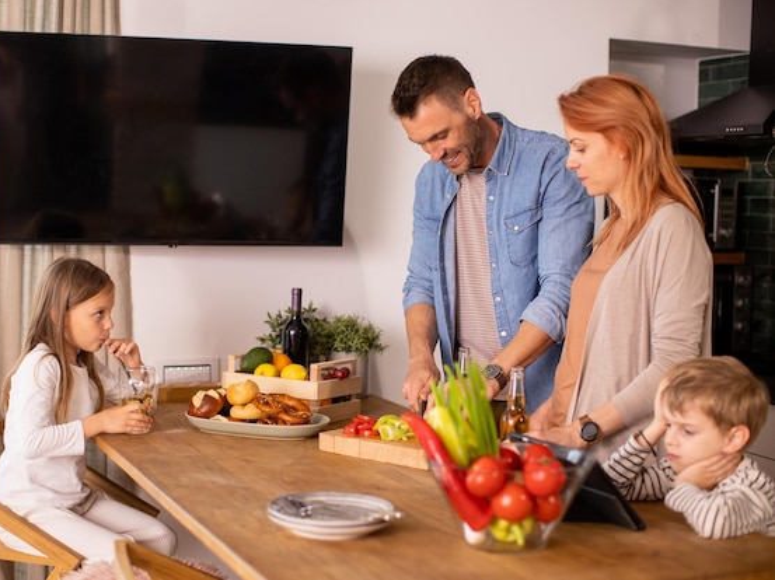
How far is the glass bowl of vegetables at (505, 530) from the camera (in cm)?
179.8
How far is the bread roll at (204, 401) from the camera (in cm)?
308.4
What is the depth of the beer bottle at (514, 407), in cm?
243.9
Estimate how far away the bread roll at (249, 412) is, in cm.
301.0
